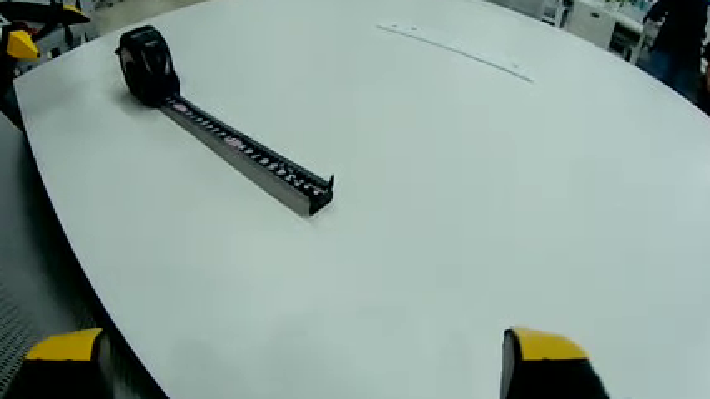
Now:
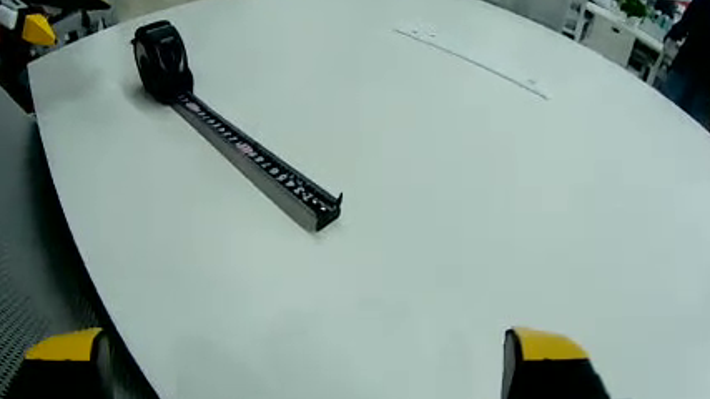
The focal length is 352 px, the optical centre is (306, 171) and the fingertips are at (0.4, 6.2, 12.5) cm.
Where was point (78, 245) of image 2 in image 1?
[75, 251]
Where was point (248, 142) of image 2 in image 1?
[237, 136]
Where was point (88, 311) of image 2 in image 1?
[88, 313]
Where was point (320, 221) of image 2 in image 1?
[313, 205]
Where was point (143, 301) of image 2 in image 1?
[143, 298]
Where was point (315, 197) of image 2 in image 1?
[306, 182]
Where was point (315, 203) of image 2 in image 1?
[307, 188]
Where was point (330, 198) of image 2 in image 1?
[321, 182]
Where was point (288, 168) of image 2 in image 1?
[278, 157]
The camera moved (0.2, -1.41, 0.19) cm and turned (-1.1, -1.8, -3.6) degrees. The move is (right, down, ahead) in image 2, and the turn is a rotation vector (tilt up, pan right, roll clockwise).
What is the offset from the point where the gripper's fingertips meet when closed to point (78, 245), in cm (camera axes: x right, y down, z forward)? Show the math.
Same point in image 1: (75, 251)
Lens distortion: too large to triangulate
Depth: about 22.6 cm
Right of the camera: about -17.5 cm
Down from the camera: about 5.7 cm
Offset = (right, down, depth) - fingertips = (-17.5, 5.7, 22.6) - (0.4, 6.2, 12.5) = (-17.9, -0.5, 10.1) cm
Would the fingertips close on that exact spot? no
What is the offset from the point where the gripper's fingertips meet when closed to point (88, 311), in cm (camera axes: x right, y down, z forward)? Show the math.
Same point in image 1: (88, 313)
Lens distortion: too large to triangulate
Depth: about 20.0 cm
Right of the camera: about -15.4 cm
Down from the camera: about 9.9 cm
Offset = (right, down, depth) - fingertips = (-15.4, 9.9, 20.0) - (0.4, 6.2, 12.5) = (-15.8, 3.7, 7.5) cm
Would the fingertips close on that exact spot? no
